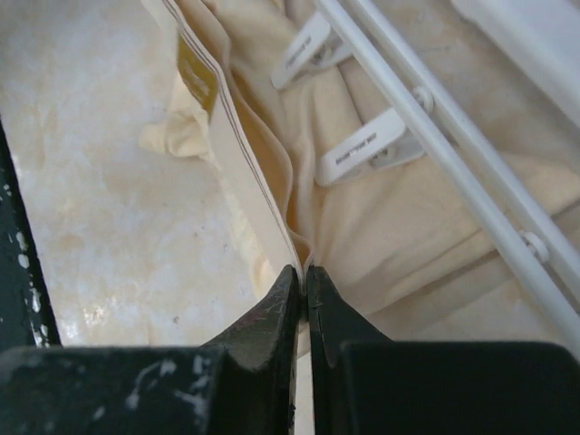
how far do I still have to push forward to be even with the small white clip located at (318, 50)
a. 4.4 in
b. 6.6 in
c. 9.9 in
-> a. 4.4 in
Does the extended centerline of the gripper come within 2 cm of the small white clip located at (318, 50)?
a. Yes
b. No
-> b. No
